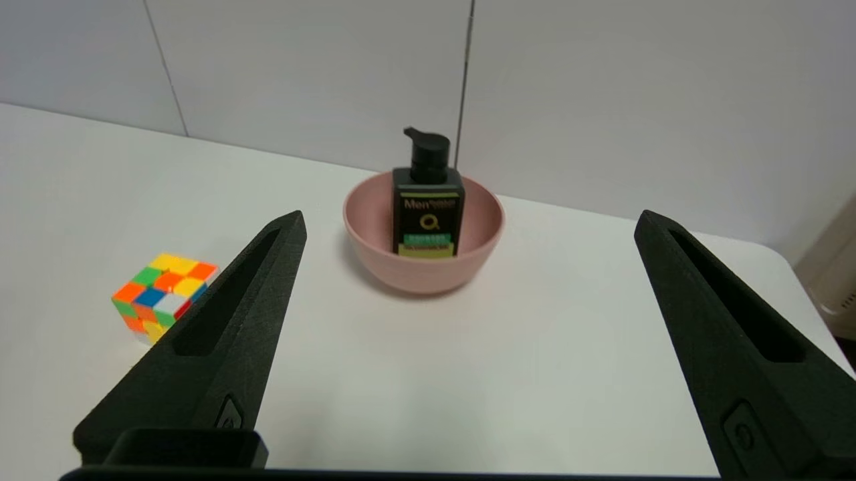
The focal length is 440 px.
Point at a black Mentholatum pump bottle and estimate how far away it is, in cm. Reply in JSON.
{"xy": [426, 184], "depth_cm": 37.2}
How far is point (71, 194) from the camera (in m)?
0.53
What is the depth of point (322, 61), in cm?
51.8
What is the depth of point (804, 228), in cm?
49.5
